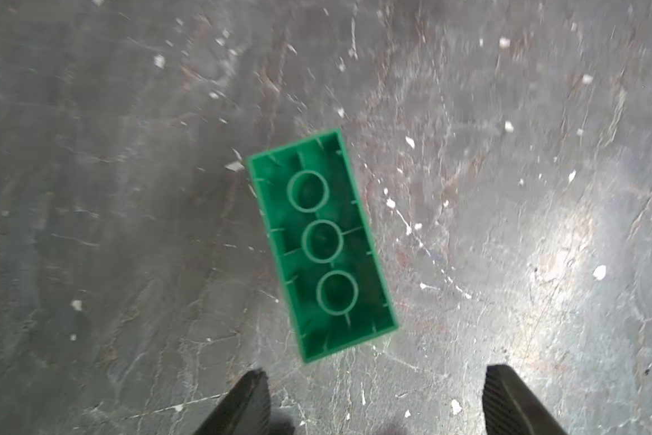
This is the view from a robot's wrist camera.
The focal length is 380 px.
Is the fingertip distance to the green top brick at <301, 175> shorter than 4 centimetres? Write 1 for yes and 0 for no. 0
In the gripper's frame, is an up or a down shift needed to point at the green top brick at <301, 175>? up
